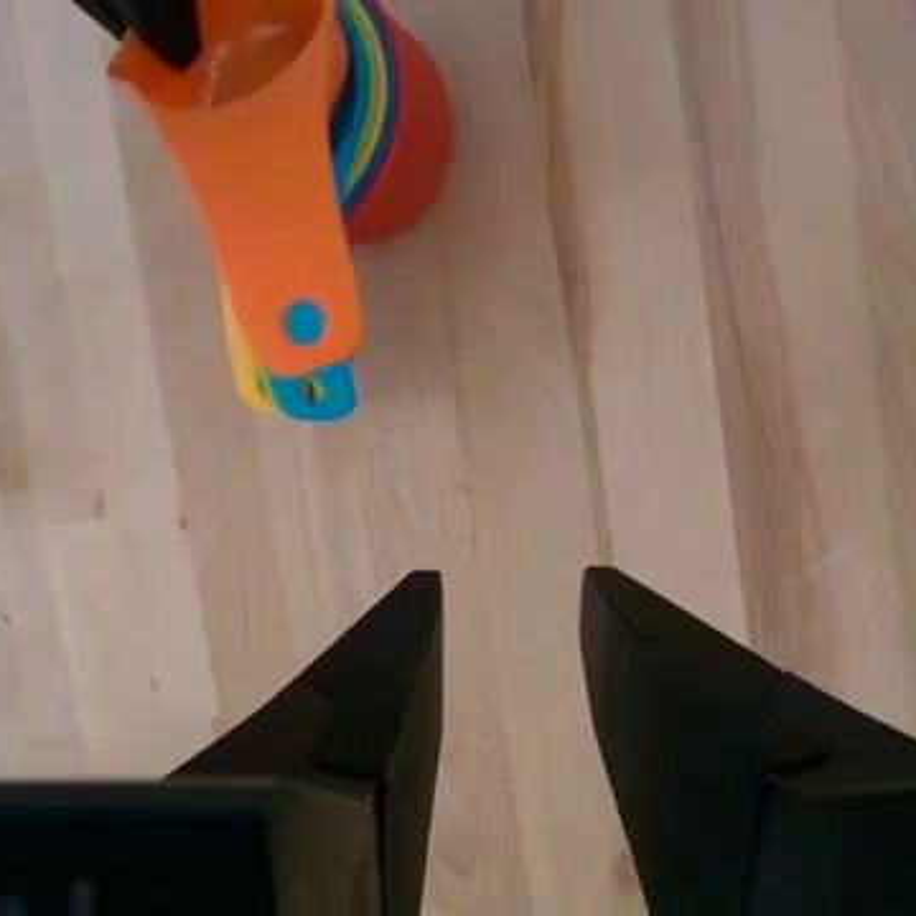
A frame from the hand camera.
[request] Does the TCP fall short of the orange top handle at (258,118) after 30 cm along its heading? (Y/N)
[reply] N
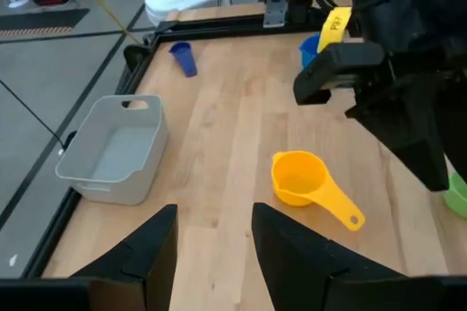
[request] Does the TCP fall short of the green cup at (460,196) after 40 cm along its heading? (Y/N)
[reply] N
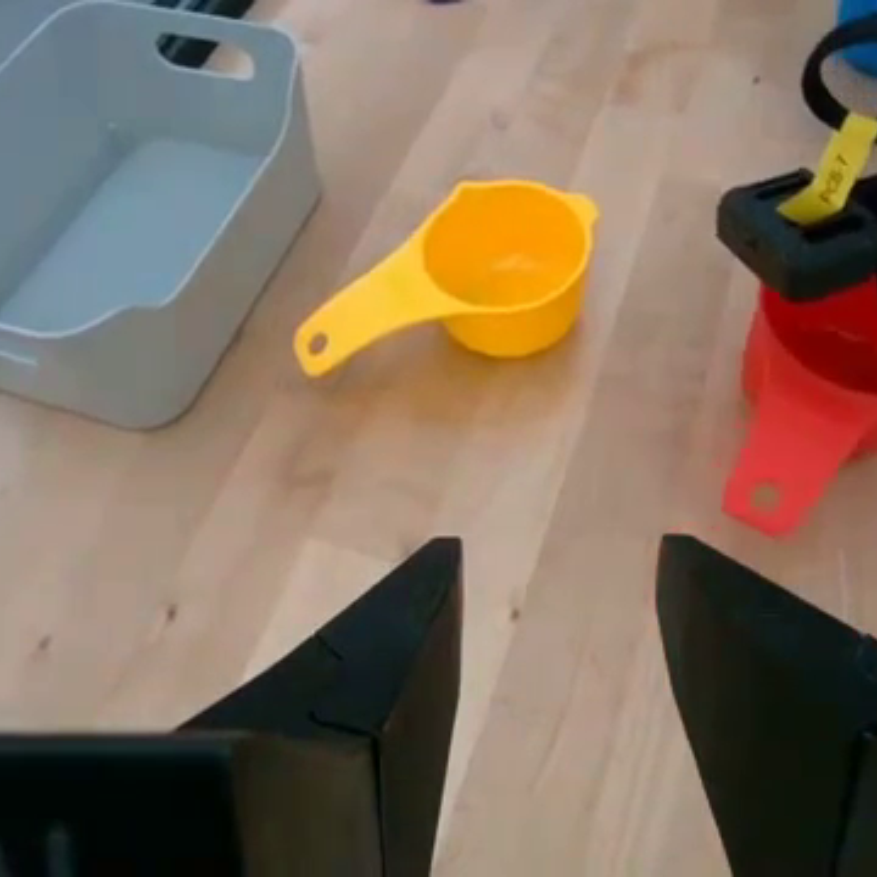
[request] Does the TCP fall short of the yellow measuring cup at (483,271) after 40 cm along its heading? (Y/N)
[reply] N
